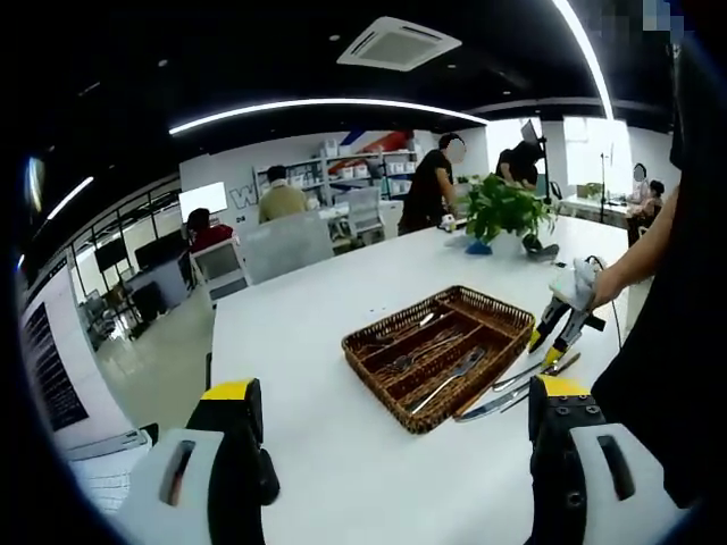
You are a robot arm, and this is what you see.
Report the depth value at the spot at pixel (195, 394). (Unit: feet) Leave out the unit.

4

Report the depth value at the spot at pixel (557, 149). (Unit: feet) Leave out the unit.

12

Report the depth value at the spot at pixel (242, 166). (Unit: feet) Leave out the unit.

13

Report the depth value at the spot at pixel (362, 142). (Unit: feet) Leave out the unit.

16

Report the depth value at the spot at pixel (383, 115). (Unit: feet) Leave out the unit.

15

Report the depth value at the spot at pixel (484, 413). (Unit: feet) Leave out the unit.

1

